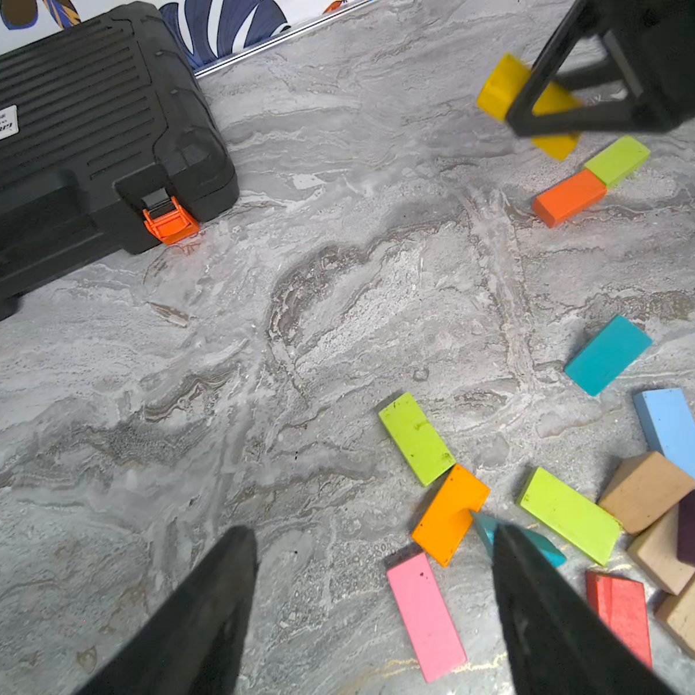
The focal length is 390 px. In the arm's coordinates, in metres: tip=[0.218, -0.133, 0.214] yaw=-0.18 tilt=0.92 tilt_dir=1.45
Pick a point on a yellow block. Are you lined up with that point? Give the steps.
Yellow block: pixel (504, 85)
Where the gripper would land, going straight down: (397, 535)
Offset right in the image ~ 0.075 m
Offset up in the image ~ 0.226 m
Image right, in the arm's axes = (cos(yaw), sin(yaw)) = (cos(-0.18), sin(-0.18)) = (0.984, -0.179)
Image up, in the arm's axes = (-sin(yaw), cos(yaw)) = (0.179, 0.984)
Move = offset right * image right + offset up * image up = 0.075 * (0.984, -0.179) + 0.226 * (0.179, 0.984) = (0.114, 0.209) m
Goal = tip + move = (0.218, -0.133) + (0.114, 0.209) = (0.332, 0.076) m
Distance to move = sqrt(0.114**2 + 0.209**2) = 0.238 m
Lined up (within 0.02 m)? 0.238 >= 0.02, so no
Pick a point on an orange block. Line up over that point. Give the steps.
Orange block: pixel (461, 496)
Where the gripper would land, going straight down: (397, 535)
Offset right in the image ~ 0.047 m
Offset up in the image ~ 0.024 m
Image right, in the arm's axes = (cos(yaw), sin(yaw)) = (cos(-0.18), sin(-0.18)) = (0.984, -0.179)
Image up, in the arm's axes = (-sin(yaw), cos(yaw)) = (0.179, 0.984)
Move = offset right * image right + offset up * image up = 0.047 * (0.984, -0.179) + 0.024 * (0.179, 0.984) = (0.051, 0.015) m
Goal = tip + move = (0.218, -0.133) + (0.051, 0.015) = (0.269, -0.118) m
Distance to move = sqrt(0.051**2 + 0.015**2) = 0.053 m
Already lined up (within 0.02 m)? 0.053 >= 0.02, so no
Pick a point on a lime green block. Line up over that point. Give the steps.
Lime green block: pixel (551, 500)
Where the gripper would land, going straight down: (397, 535)
Offset right in the image ~ 0.107 m
Offset up in the image ~ 0.020 m
Image right, in the arm's axes = (cos(yaw), sin(yaw)) = (cos(-0.18), sin(-0.18)) = (0.984, -0.179)
Image up, in the arm's axes = (-sin(yaw), cos(yaw)) = (0.179, 0.984)
Move = offset right * image right + offset up * image up = 0.107 * (0.984, -0.179) + 0.020 * (0.179, 0.984) = (0.109, 0.001) m
Goal = tip + move = (0.218, -0.133) + (0.109, 0.001) = (0.327, -0.132) m
Distance to move = sqrt(0.109**2 + 0.001**2) = 0.109 m
Already lined up (within 0.02 m)? 0.109 >= 0.02, so no
